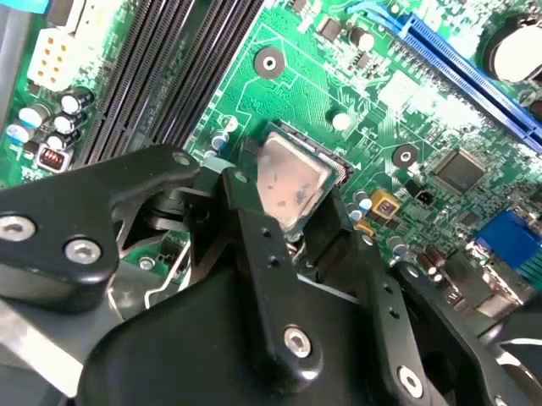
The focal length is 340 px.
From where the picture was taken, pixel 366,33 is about 11.7 centimeters away.
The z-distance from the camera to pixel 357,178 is 16.0 centimeters.
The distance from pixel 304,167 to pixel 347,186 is 3.1 centimeters.
